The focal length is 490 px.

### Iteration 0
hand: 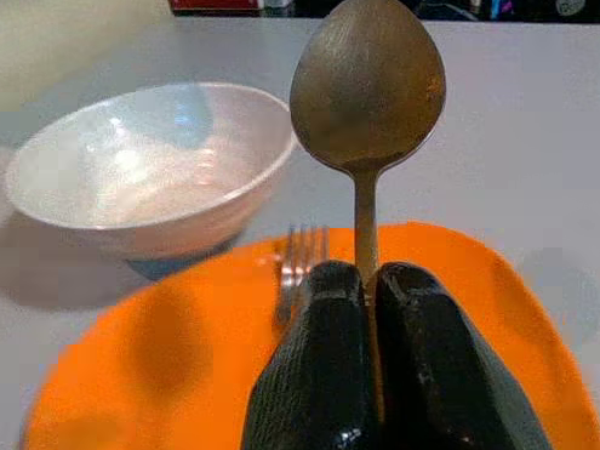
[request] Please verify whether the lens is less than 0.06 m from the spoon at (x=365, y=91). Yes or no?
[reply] No.
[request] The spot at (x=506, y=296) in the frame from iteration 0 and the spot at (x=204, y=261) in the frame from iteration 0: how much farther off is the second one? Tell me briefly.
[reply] Just about 0.059 m.
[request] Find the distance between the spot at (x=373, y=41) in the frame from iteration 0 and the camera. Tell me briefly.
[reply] 0.130 m from the camera.

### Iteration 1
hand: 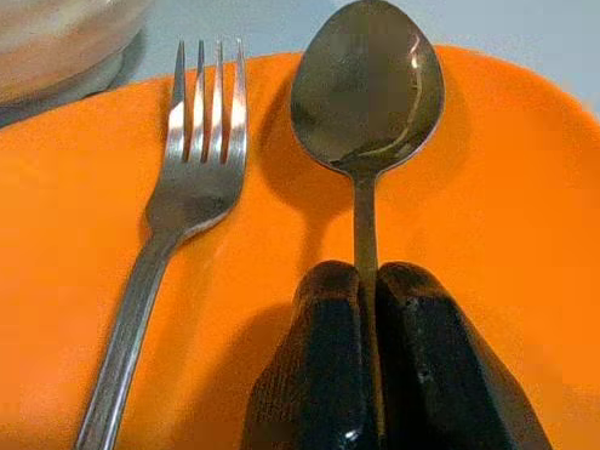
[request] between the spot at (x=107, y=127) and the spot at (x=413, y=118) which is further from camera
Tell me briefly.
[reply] I think the spot at (x=107, y=127).
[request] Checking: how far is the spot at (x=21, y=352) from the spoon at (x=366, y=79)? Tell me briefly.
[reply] That's roughly 0.107 m.
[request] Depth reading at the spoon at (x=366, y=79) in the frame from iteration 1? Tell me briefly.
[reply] Roughly 0.131 m from the viewpoint.

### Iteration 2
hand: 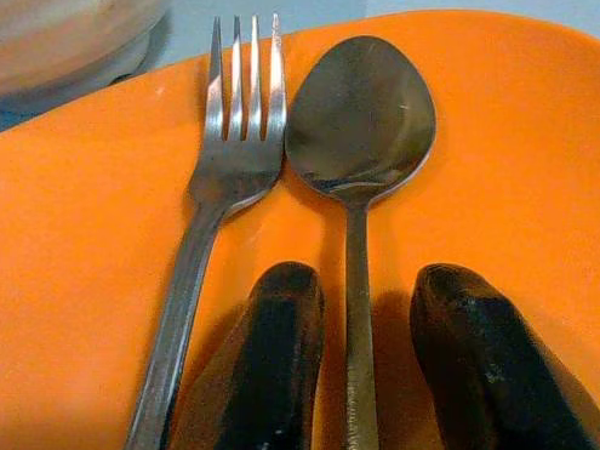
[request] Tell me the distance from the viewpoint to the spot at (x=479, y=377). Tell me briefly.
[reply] About 0.065 m.
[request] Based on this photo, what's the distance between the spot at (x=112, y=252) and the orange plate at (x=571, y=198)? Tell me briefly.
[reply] Estimated: 0.113 m.
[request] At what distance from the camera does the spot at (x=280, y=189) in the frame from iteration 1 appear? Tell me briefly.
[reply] Roughly 0.138 m.
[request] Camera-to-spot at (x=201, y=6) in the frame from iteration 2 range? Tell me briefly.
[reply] Depth: 0.204 m.
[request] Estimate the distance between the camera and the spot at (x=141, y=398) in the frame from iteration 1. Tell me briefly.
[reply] Its depth is about 0.108 m.
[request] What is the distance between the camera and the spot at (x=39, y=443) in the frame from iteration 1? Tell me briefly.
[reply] Roughly 0.101 m.
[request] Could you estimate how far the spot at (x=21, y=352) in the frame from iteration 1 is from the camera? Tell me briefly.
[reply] It's about 0.113 m away.
